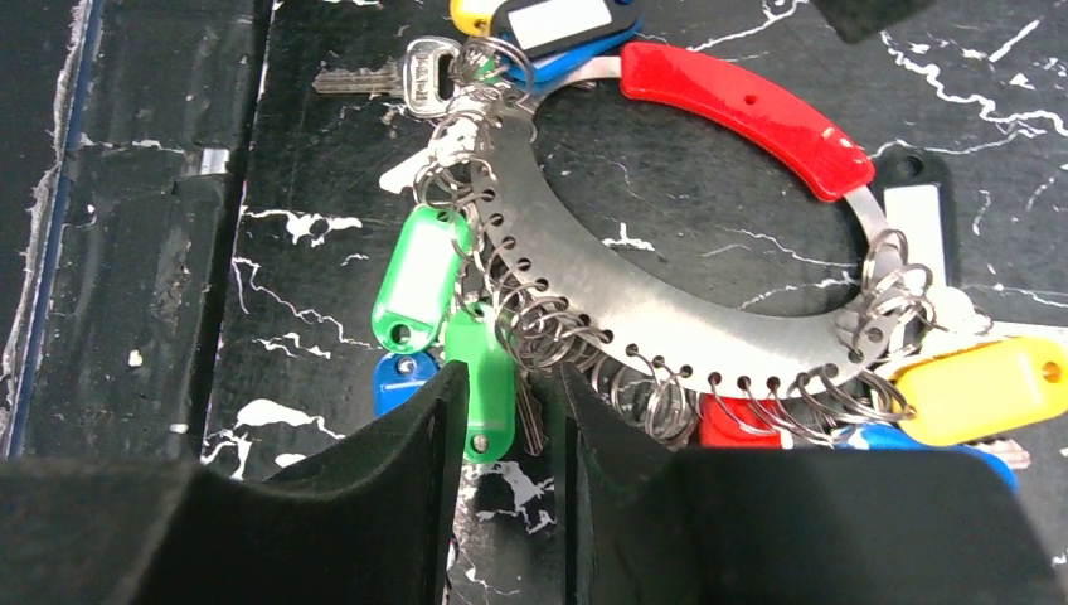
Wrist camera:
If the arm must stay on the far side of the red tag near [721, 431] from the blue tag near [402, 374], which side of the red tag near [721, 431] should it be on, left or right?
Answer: Right.
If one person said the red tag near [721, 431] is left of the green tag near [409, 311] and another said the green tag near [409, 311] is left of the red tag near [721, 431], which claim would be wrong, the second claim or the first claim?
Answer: The first claim.
